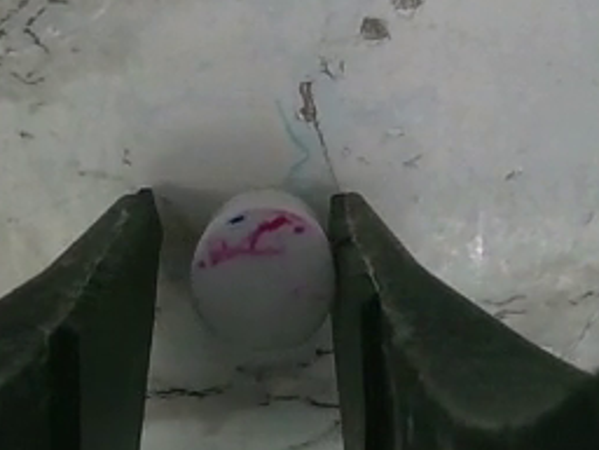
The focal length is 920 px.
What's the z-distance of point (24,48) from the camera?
approx. 147 millimeters

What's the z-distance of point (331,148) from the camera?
approx. 153 millimeters

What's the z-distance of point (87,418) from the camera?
approx. 105 millimeters

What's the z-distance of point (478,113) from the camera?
approx. 152 millimeters

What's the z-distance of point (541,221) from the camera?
approx. 157 millimeters

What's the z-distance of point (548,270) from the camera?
approx. 160 millimeters

